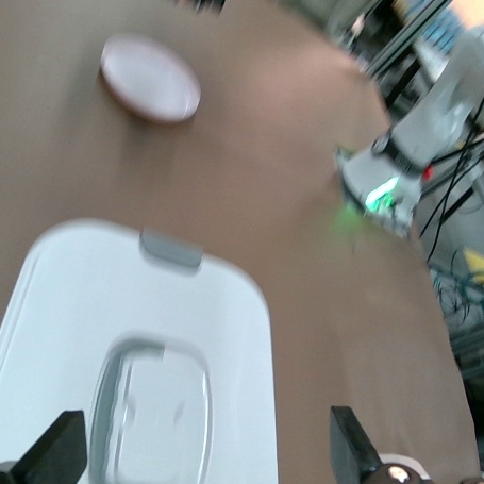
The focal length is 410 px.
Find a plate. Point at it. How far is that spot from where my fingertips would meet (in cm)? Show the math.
Where the fingertips would meet: pixel (210, 415), depth ≈ 16.4 cm
Plate: pixel (151, 80), depth ≈ 76.5 cm
Ahead = object depth - fingertip depth = 76.5 - 16.4 = 60.1 cm
Right of the fingertips ≈ -14.8 cm
Down from the fingertips ≈ -39.7 cm
Distance = √(ahead² + right² + down²) = √(60.1² + (-14.8)² + (-39.7)²) = 73.5 cm
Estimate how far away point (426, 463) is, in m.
0.675
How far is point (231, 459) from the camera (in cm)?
34.0
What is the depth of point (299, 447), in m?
0.560
